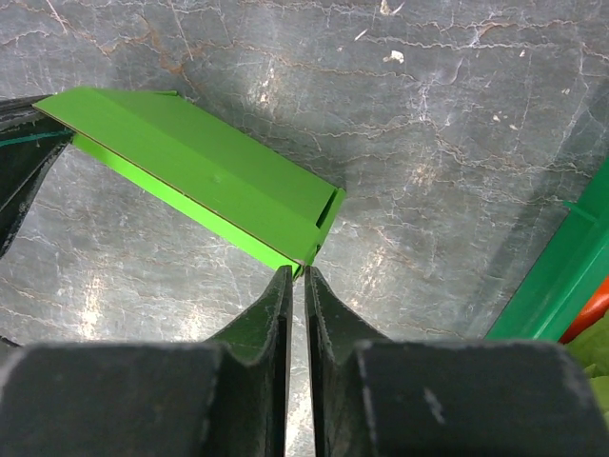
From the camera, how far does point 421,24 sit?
0.642 ft

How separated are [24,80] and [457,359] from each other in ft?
1.073

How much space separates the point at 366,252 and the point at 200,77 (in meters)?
0.153

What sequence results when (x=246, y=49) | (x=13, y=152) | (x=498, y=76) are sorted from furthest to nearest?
(x=246, y=49)
(x=498, y=76)
(x=13, y=152)

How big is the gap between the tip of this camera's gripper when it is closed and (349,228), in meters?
0.100

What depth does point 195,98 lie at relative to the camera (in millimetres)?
235

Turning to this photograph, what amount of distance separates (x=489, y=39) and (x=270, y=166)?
132 mm

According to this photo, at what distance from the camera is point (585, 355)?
0.180m

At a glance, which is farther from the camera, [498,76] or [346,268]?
[346,268]

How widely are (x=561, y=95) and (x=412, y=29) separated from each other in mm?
86

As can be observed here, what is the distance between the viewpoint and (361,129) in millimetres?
220

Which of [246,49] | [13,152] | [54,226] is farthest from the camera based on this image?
[54,226]

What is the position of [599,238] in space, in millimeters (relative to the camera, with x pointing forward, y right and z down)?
(157, 126, 4)

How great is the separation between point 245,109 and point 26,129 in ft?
0.383

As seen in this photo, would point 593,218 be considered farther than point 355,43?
No

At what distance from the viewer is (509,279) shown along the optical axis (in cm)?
23.1

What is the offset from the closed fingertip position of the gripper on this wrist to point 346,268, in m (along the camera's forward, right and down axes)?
(0.104, 0.032, 0.009)

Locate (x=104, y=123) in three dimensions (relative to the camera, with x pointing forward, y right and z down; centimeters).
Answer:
(15.7, -8.5, -4.5)

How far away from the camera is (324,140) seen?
227mm

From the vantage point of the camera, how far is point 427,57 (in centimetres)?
20.0

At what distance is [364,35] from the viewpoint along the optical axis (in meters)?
0.203

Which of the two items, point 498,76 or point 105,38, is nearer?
point 498,76

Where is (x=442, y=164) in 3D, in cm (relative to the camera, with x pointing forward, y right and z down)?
(21.7, 8.2, -3.8)

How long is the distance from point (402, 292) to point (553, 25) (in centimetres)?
16.9

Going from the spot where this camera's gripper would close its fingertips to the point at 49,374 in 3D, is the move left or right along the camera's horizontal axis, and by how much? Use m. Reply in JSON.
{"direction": "left", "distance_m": 0.020}

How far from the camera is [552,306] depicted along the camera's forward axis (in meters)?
0.170

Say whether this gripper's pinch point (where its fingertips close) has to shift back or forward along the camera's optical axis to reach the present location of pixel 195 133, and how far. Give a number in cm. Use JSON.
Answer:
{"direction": "forward", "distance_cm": 3.6}
